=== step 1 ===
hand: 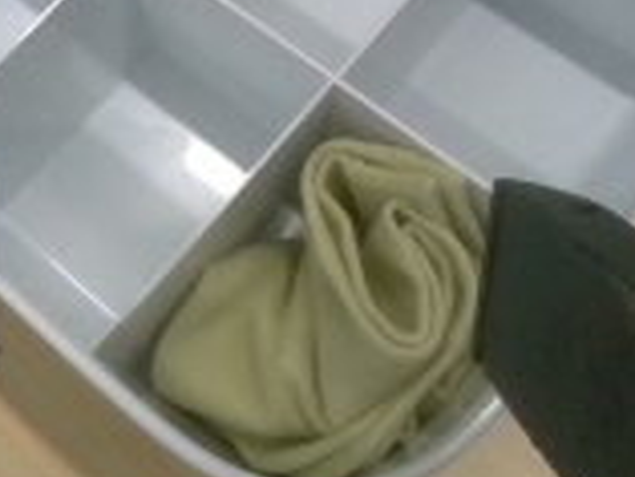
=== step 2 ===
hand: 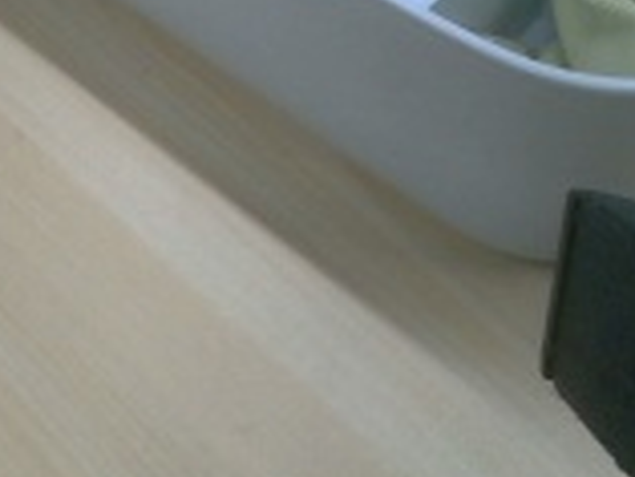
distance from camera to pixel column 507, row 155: 18 centimetres
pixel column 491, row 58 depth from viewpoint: 16 centimetres
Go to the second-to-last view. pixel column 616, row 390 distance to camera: 8 centimetres
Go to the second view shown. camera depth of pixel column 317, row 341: 22 centimetres
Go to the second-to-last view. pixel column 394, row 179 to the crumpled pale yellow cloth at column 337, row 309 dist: 3 centimetres
